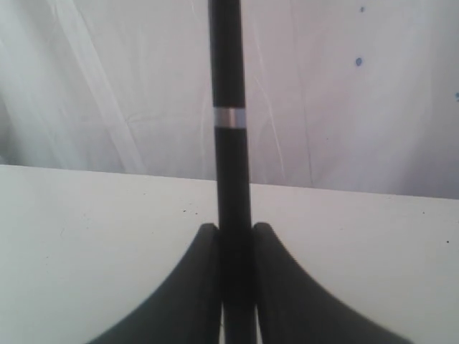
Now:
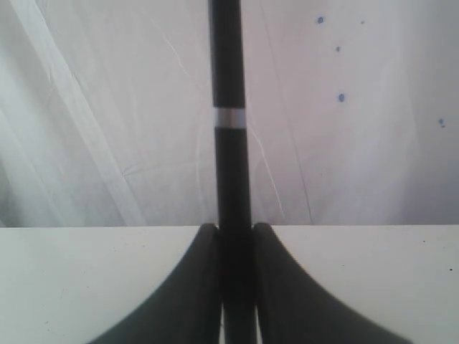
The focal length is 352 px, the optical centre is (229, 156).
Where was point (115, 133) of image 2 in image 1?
[120, 78]
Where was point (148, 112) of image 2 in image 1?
[156, 59]
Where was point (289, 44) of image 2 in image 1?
out of view
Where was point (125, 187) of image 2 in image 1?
[127, 134]
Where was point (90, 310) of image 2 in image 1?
[91, 250]
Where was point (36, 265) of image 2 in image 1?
[38, 203]
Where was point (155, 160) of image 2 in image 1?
[160, 109]
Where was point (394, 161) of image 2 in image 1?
[402, 132]
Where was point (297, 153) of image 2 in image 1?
[306, 115]
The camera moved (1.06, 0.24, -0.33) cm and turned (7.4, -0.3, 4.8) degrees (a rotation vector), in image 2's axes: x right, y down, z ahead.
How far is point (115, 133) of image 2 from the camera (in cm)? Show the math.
Match in image 1: (120, 78)
Lens distortion: small
With the camera's turn undone = (120, 78) rotated by (-7.4, 0.3, -4.8) degrees = (120, 134)
Shift in x = 120 - 115 = 5 px, too small to triangulate
Depth by eye ≈ 67.4 cm
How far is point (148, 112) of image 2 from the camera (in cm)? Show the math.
Match in image 1: (156, 59)
Lens distortion: small
With the camera's turn undone = (156, 59) rotated by (-7.4, 0.3, -4.8) degrees = (154, 113)
Shift in x = 154 - 148 = 6 px, too small to triangulate
Depth by eye ≈ 61.8 cm
